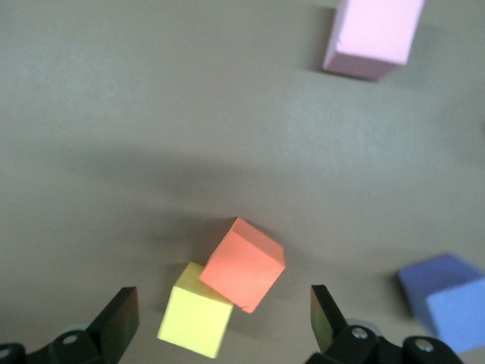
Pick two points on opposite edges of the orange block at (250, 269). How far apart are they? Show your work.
Physical size ≈ 6.3 cm
Edge pixels: (217, 246), (272, 285)
Size in the image = √((272 - 217)² + (285 - 246)²) = 67 px
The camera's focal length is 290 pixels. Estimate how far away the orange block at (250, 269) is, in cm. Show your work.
Depth = focal length · physical size / size in the image = 290 · 6.3 / 67 = 27.3 cm
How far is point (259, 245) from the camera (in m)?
0.29
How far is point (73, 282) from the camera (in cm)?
35.9
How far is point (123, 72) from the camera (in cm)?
32.4
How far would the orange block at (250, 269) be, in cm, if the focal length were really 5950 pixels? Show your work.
Depth = focal length · physical size / size in the image = 5950 · 6.3 / 67 = 559.5 cm
